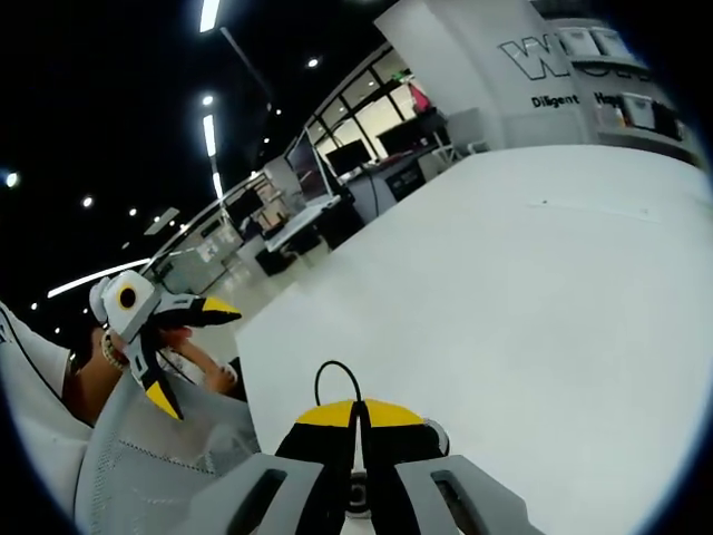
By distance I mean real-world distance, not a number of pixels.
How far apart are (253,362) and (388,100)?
3438 mm

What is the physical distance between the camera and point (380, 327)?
0.302m

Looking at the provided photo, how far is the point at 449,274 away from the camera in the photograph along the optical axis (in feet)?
1.033

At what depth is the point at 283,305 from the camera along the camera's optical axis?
51.5 centimetres

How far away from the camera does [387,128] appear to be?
2.889 metres

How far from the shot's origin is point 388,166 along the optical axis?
1.929m

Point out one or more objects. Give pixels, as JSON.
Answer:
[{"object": "ring", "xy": [337, 382]}]

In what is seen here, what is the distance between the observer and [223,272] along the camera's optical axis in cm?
442.3

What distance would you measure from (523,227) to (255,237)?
3505 mm

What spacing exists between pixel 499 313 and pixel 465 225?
23.7 centimetres

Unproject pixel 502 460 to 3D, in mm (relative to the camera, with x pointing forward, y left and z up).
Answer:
(108, -102, -127)

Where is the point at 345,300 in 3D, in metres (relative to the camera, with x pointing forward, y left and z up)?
(0.400, 0.023, -0.030)

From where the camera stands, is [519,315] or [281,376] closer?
[519,315]

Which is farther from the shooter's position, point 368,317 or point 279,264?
point 279,264

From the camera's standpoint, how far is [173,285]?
12.884 feet

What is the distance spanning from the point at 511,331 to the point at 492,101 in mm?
2057

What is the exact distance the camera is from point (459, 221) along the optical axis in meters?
0.428

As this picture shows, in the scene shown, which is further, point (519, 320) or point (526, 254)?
point (526, 254)
